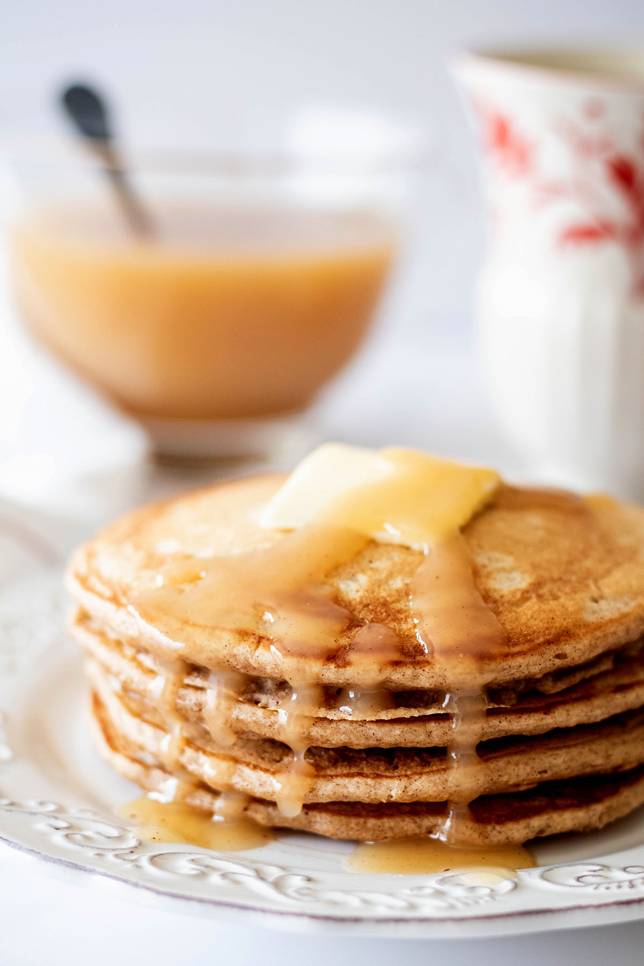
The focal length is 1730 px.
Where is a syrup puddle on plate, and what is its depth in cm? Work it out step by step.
Position in the image: (439, 859)
Endpoints: (349, 857), (534, 863)
Size in pixels = √((534 − 349)² + (863 − 857)²) = 185 px
True size ≈ 3.2 cm
Distance = focal length × true size / size in pixels = 1730 × 3.2 / 185 = 29.9 cm
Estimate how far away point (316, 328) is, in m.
0.49
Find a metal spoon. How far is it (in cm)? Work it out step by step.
Position in the image: (107, 152)
Endpoints: (72, 84), (148, 236)
Size in pixels = √((148 − 72)² + (236 − 84)²) = 170 px
True size ≈ 4.7 cm
Distance = focal length × true size / size in pixels = 1730 × 4.7 / 170 = 47.8 cm
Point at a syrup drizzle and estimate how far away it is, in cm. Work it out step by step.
Position in the image: (460, 661)
Endpoints: (451, 536), (466, 840)
Size in pixels = √((466 − 451)² + (840 − 536)²) = 304 px
True size ≈ 5.3 cm
Distance = focal length × true size / size in pixels = 1730 × 5.3 / 304 = 30.2 cm
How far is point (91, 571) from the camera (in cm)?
33.1
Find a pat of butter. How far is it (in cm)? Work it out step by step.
Position in the image: (381, 494)
Endpoints: (275, 494), (491, 494)
Size in pixels = 491 − 275 = 216 px
True size ≈ 4.2 cm
Distance = focal length × true size / size in pixels = 1730 × 4.2 / 216 = 33.6 cm
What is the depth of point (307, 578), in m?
0.31
